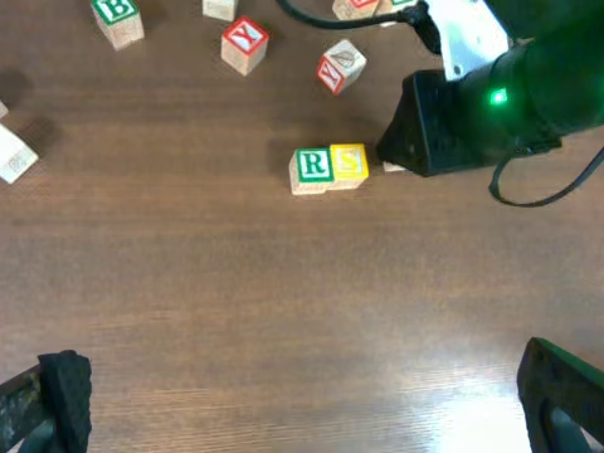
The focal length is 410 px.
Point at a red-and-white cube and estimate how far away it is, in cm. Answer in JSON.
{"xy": [246, 39], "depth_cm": 35.4}
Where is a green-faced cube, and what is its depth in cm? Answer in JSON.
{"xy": [310, 165], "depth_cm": 33.7}
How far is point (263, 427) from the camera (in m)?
0.31
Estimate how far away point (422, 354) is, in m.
0.35
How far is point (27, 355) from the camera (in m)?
0.29
